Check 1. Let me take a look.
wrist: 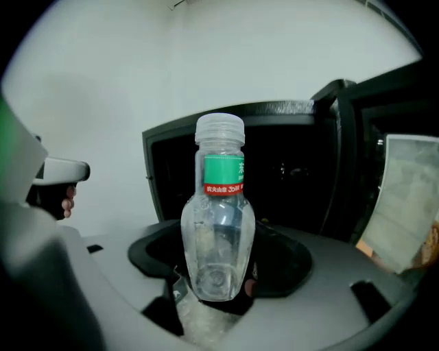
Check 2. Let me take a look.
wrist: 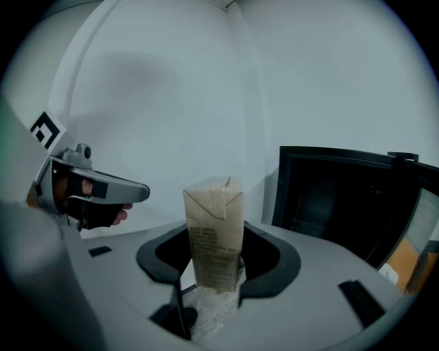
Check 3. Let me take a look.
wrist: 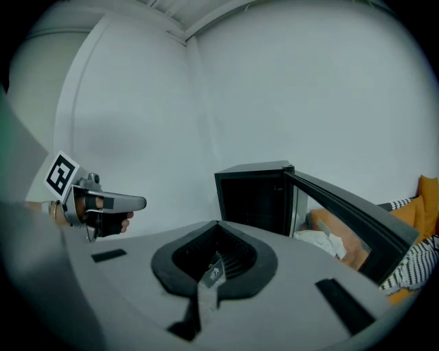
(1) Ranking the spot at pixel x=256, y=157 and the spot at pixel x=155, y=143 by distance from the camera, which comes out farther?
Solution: The spot at pixel x=256, y=157
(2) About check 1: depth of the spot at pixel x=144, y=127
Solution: 49.3 cm
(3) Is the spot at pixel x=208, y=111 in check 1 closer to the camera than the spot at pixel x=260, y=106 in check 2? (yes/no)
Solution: Yes
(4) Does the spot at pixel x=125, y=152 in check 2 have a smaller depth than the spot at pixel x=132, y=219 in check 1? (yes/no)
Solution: Yes
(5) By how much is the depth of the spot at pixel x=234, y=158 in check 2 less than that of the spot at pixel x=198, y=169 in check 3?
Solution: 27.6 cm
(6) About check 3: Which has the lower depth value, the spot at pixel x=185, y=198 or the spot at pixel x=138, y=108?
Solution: The spot at pixel x=138, y=108
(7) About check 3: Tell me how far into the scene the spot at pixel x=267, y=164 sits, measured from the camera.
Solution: 59.1 cm
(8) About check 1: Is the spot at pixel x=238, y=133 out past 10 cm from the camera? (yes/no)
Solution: No
